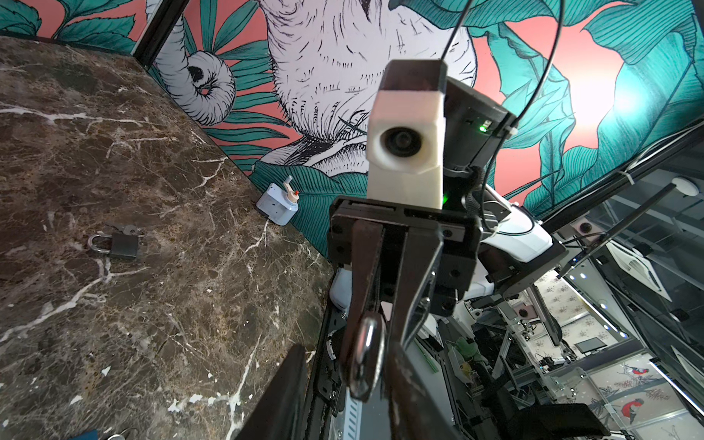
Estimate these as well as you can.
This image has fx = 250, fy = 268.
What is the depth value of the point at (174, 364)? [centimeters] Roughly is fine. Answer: 31 cm
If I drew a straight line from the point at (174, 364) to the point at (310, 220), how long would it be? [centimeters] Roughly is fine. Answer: 50 cm
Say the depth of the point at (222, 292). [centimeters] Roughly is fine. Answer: 42 cm
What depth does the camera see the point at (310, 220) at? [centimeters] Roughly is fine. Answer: 78 cm
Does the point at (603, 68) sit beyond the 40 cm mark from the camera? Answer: yes
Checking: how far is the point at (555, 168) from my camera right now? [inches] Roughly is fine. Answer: 26 in
